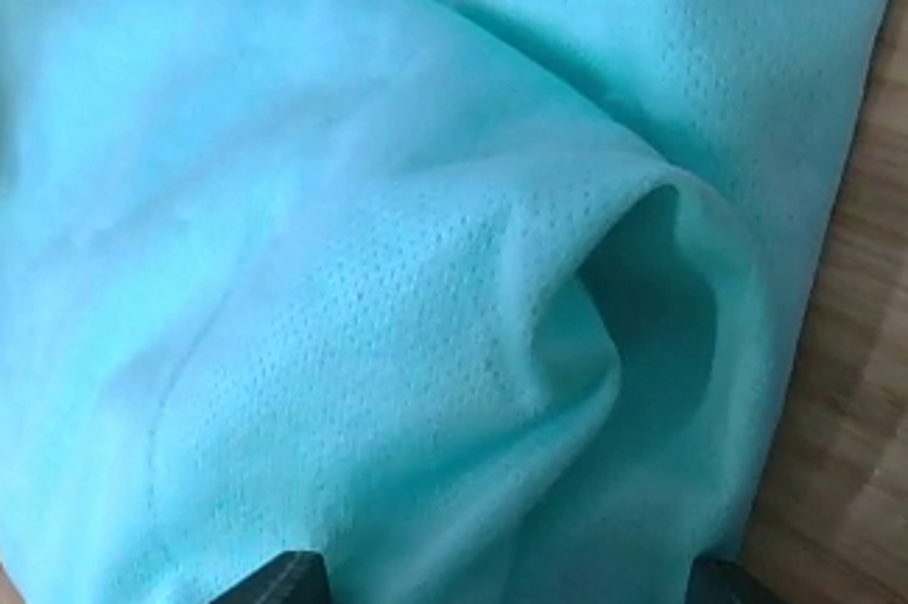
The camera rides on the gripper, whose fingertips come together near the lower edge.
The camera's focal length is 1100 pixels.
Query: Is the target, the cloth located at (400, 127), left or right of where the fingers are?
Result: left
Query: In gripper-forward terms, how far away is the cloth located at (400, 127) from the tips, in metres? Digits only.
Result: 0.039
